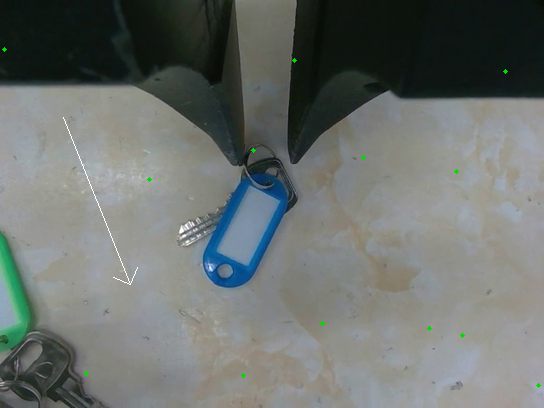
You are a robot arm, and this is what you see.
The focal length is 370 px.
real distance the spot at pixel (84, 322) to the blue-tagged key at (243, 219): 2.9 inches
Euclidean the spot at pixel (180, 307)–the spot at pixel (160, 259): 0.8 inches
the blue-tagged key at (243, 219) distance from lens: 5.9 inches
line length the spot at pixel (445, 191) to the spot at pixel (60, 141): 6.5 inches
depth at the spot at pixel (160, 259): 5.8 inches
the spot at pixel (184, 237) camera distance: 5.8 inches
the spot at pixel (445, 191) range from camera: 6.6 inches
